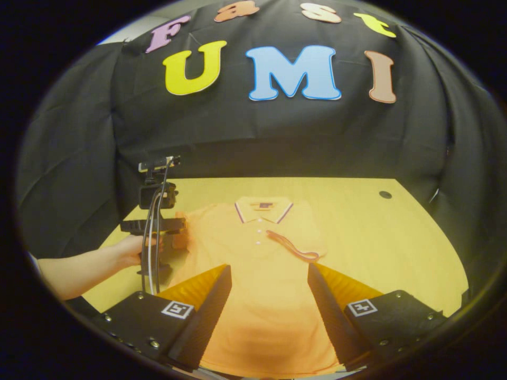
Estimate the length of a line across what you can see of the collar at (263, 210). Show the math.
True size ≈ 15.2 cm
Edges: (236, 210), (289, 210)
Size in pixels = 289 - 236 = 53 px
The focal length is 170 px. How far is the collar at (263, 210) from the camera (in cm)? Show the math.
Distance = focal length · true size / size in pixels = 170 · 15.2 / 53 = 48.8 cm
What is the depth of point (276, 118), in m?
0.57
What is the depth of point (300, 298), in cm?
25.6
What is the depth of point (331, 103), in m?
0.52
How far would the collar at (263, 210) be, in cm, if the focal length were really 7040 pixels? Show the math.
Distance = focal length · true size / size in pixels = 7040 · 15.2 / 53 = 2019.0 cm
